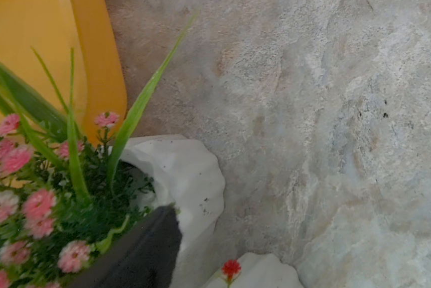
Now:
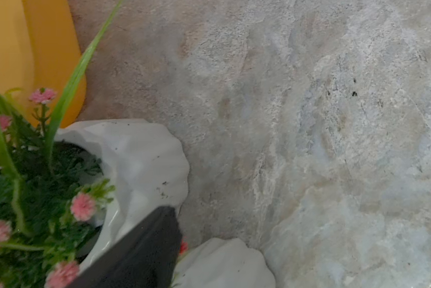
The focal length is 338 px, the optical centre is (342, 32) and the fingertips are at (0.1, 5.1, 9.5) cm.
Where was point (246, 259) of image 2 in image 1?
[282, 275]
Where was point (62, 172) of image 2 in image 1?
[120, 191]
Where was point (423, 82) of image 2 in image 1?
out of view
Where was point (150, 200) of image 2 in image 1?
[195, 216]
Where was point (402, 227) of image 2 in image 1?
out of view
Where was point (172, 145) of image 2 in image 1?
[210, 161]
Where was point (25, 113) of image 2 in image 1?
[89, 134]
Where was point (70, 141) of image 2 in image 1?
[125, 160]
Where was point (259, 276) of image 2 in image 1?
out of view
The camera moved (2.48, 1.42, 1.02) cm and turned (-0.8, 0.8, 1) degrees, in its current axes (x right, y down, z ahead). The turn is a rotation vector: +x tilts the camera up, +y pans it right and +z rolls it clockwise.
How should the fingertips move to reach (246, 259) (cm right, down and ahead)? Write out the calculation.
Match in image 1: (282, 275)
Lens distortion: small
Corrected for the turn = (282, 275) rotated by (0.8, -0.8, -1) degrees = (282, 270)
Disparity in x = 282 − 246 = 36 px
Pixels from centre = 282 − 342 = -60 px
Depth = (focal length × move right − pixels from centre × move ahead) ÷ disparity = (338 × 2.48 − (-60) × 1.02) ÷ 36 = (838.24 − (-61.2)) ÷ 36 = 899.44 ÷ 36 = 25.0 cm
Right of the camera ≈ -7.0 cm
Down from the camera ≈ 15.6 cm
Offset = (right, down, depth) − fingertips = (-7.0, 15.6, 25.0) − (0.1, 5.1, 9.5) = (-7.1, 10.5, 15.5) cm
Between the fingers? no
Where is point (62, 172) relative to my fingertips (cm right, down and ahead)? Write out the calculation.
Match in image 1: (120, 191)
Lens distortion: small
Corrected for the turn = (120, 191) rotated by (0.8, -0.8, -1) degrees = (117, 191)
Disparity in x = 117 − 62 = 55 px
Pixels from centre = 117 − 342 = -225 px
Depth = (focal length × move right − pixels from centre × move ahead) ÷ disparity = (338 × 2.48 − (-225) × 1.02) ÷ 55 = (838.24 − (-229.5)) ÷ 55 = 1067.74 ÷ 55 = 19.4 cm
Right of the camera ≈ -16.0 cm
Down from the camera ≈ 7.5 cm
Offset = (right, down, depth) − fingertips = (-16.0, 7.5, 19.4) − (0.1, 5.1, 9.5) = (-16.1, 2.4, 9.9) cm
Between the fingers? no
